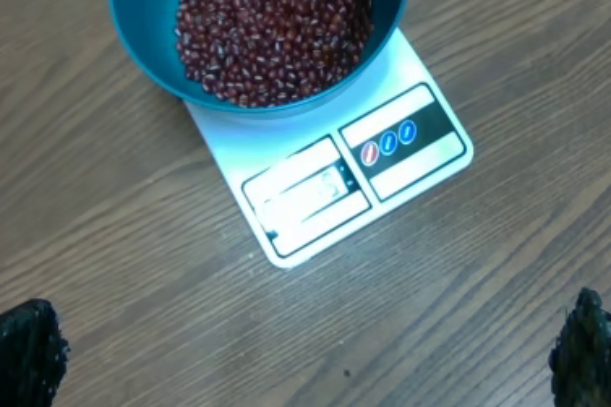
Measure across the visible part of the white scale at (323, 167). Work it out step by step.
Physical span ≈ 15.1 cm
Opposite edges: (232, 190), (433, 81)
Span in the image = √((433 - 232)² + (190 - 81)²) = 229 px
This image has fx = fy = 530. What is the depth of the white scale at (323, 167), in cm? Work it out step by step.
Depth = focal length · physical span / span in the image = 530 · 15.1 / 229 = 34.9 cm
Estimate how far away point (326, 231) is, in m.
0.336
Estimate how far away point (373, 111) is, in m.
0.349
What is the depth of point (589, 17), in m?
0.381
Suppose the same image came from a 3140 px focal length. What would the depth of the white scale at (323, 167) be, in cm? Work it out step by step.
Depth = focal length · physical span / span in the image = 3140 · 15.1 / 229 = 207.0 cm
